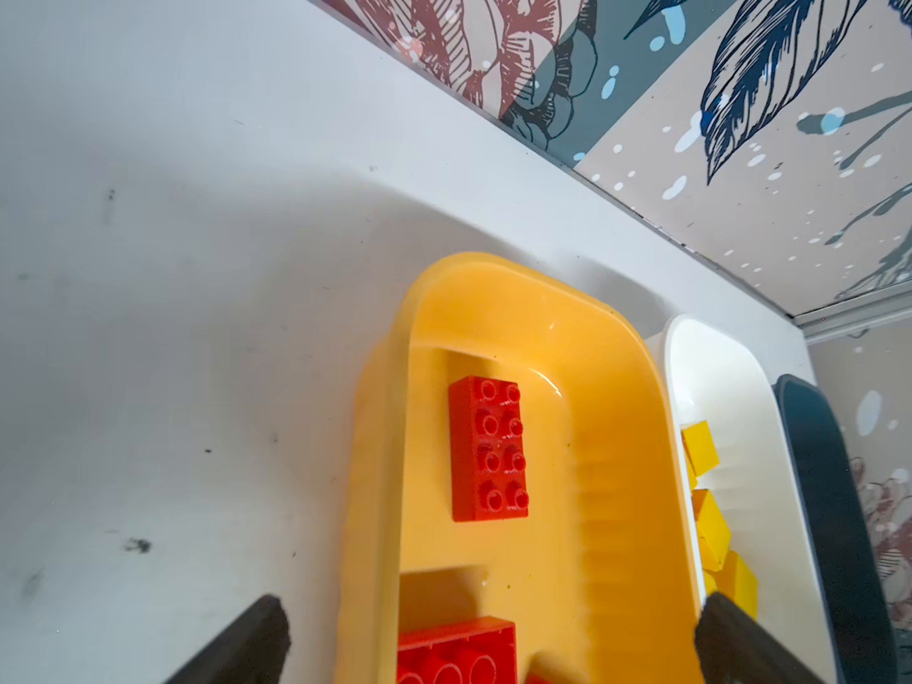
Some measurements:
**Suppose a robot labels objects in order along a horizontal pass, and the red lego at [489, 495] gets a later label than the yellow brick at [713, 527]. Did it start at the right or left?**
right

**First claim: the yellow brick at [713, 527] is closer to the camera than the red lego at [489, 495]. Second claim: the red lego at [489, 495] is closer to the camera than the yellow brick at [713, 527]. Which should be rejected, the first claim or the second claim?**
the first claim

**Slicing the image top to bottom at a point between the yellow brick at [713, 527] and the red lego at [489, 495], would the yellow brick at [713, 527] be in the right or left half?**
right

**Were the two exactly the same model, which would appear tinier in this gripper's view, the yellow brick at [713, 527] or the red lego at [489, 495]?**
the yellow brick

